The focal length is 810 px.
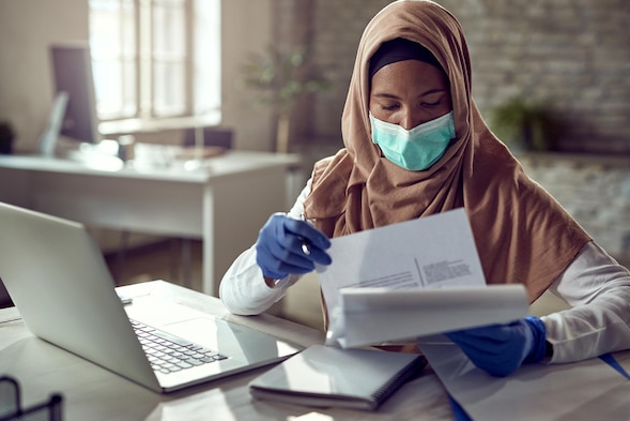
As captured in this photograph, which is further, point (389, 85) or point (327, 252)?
point (389, 85)

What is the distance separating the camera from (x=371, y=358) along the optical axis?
1172mm

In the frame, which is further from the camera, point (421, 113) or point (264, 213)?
point (264, 213)

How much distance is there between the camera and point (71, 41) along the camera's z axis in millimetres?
4733

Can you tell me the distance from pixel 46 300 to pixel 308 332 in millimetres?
417

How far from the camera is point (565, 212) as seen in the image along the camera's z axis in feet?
4.69

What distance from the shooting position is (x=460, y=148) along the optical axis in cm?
146

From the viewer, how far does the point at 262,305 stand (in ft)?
4.65

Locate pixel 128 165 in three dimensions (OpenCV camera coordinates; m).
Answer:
(-0.86, -0.21, 3.75)

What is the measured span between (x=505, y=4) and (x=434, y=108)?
4.81m

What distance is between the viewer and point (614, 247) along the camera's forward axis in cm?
544

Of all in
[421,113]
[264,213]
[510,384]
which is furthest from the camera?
[264,213]

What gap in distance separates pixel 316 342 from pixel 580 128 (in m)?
4.96

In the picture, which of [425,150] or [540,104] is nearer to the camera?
[425,150]

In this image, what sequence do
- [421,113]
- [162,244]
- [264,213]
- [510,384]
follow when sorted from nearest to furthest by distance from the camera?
1. [510,384]
2. [421,113]
3. [264,213]
4. [162,244]

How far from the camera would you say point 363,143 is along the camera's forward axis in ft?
4.95

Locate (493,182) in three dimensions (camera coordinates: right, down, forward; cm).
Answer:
(32, -5, 145)

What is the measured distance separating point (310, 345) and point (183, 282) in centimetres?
335

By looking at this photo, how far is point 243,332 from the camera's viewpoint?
4.37 ft

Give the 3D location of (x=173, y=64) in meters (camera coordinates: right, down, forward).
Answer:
(-1.01, -1.04, 5.80)

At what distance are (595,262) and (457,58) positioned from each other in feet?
1.42

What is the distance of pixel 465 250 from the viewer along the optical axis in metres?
1.12

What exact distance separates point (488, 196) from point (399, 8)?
1.22ft
